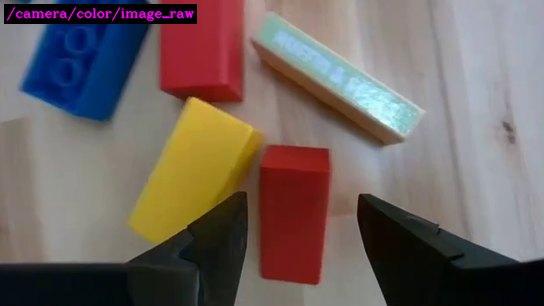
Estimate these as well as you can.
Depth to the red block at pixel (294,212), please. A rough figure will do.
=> About 12 cm.
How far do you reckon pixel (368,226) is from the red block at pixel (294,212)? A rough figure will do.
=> About 3 cm.
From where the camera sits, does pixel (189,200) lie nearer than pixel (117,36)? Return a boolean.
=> True
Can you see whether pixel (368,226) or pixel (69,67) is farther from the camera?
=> Pixel (69,67).
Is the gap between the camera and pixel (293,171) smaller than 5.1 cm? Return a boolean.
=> False
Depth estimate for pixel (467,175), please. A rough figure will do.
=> About 13 cm.
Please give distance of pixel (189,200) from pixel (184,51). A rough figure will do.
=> About 6 cm.
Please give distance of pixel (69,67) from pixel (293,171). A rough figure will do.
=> About 11 cm.
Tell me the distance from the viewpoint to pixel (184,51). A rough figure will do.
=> About 11 cm.
